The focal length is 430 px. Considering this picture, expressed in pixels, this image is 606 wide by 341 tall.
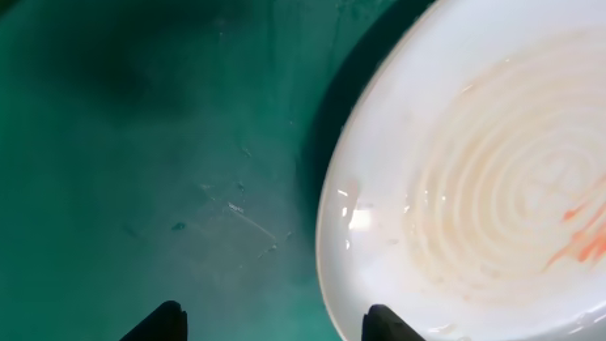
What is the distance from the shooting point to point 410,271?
0.549ft

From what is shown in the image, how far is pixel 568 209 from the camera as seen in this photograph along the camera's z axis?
0.167 meters

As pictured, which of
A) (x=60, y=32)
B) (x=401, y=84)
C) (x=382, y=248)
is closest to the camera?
(x=60, y=32)

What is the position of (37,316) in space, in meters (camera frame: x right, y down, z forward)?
(-0.098, 0.054, 0.149)

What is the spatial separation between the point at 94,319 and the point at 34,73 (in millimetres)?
92

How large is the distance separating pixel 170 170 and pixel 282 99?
42 mm

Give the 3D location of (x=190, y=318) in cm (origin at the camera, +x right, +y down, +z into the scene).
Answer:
(-4.4, 5.8, 16.2)

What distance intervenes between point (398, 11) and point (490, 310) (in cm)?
13.3

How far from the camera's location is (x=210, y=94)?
126 millimetres

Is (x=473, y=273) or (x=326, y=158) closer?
(x=326, y=158)

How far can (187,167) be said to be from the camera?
0.135 m

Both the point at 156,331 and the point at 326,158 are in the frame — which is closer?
the point at 156,331

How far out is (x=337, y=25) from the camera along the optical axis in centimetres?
12.5

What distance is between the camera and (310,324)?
175mm

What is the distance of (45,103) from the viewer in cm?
11.8

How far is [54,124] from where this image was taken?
0.121 metres

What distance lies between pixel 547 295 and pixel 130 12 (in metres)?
0.196

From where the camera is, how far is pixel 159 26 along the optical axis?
0.378 ft

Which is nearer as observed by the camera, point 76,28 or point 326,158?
point 76,28

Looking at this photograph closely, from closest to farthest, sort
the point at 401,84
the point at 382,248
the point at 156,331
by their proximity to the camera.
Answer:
1. the point at 156,331
2. the point at 401,84
3. the point at 382,248

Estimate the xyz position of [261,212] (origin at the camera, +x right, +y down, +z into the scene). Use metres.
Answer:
(-0.015, 0.015, 0.147)

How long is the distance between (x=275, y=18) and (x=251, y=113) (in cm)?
2.9
